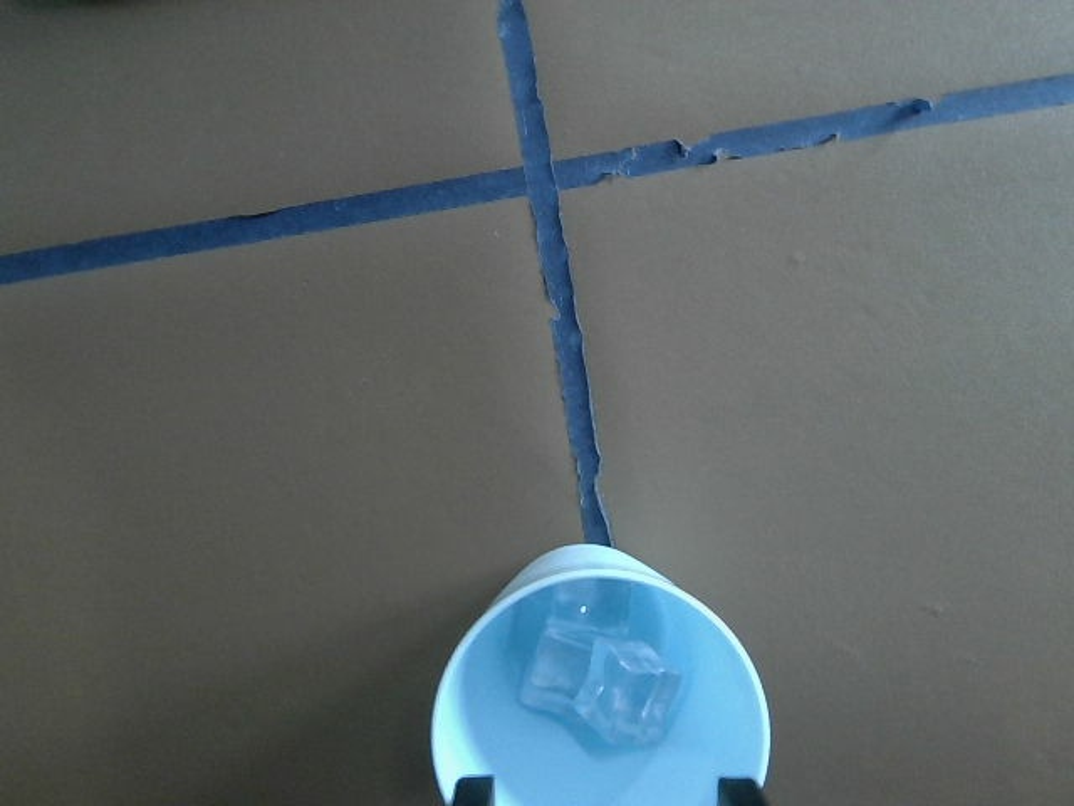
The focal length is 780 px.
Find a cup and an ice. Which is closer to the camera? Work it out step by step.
Cup: pixel (487, 734), depth ≈ 21.9 cm
Ice: pixel (628, 692), depth ≈ 24.9 cm
Depths: 21.9 < 24.9
Closer: cup
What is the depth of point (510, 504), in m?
0.260
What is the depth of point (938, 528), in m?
0.259
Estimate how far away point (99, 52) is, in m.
0.259
